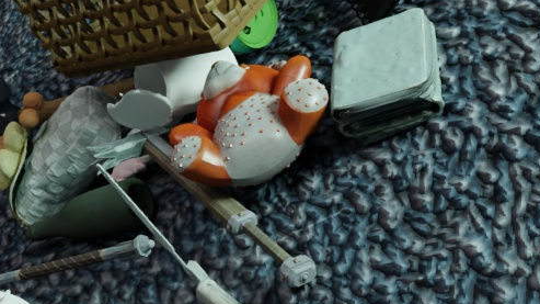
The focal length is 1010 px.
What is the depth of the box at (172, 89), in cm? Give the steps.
Opposite edges: (113, 119), (230, 49)
Actual span across the line of sight ≈ 14.8 cm
Span in pixels = √((230 − 113)² + (119 − 49)²) = 136 px
Distance from the camera = focal length × actual span ÷ span in pixels = 1010 × 14.8 ÷ 136 = 109.9 cm
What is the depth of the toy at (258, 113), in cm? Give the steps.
Opposite edges: (172, 128), (315, 128)
Actual span across the line of sight ≈ 14.3 cm
Span in pixels = 315 − 172 = 143 px
Distance from the camera = focal length × actual span ÷ span in pixels = 1010 × 14.3 ÷ 143 = 101.0 cm
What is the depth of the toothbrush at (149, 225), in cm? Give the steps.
Opposite edges: (95, 165), (205, 280)
Actual span across the line of sight ≈ 14.3 cm
Span in pixels = √((205 − 95)² + (280 − 165)²) = 159 px
Distance from the camera = focal length × actual span ÷ span in pixels = 1010 × 14.3 ÷ 159 = 90.8 cm
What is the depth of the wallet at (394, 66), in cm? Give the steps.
Opposite edges: (387, 16), (386, 137)
Actual span across the line of sight ≈ 11.4 cm
Span in pixels = √((387 − 386)² + (137 − 16)²) = 121 px
Distance from the camera = focal length × actual span ÷ span in pixels = 1010 × 11.4 ÷ 121 = 95.2 cm
